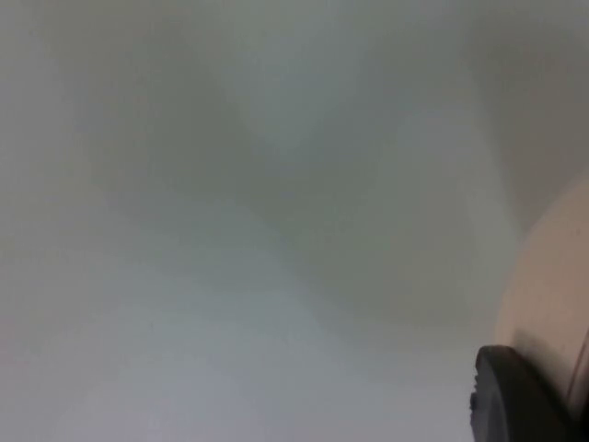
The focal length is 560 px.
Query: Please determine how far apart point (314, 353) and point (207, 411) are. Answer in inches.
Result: 2.1 in
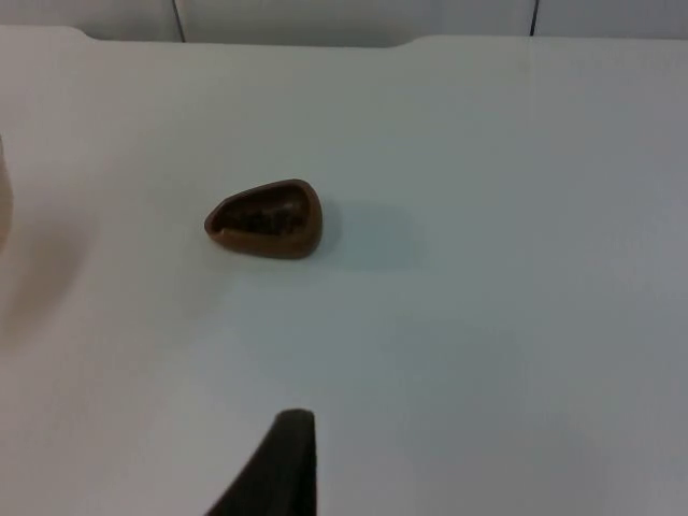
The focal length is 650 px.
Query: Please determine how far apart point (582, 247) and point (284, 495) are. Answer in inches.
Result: 18.3 in
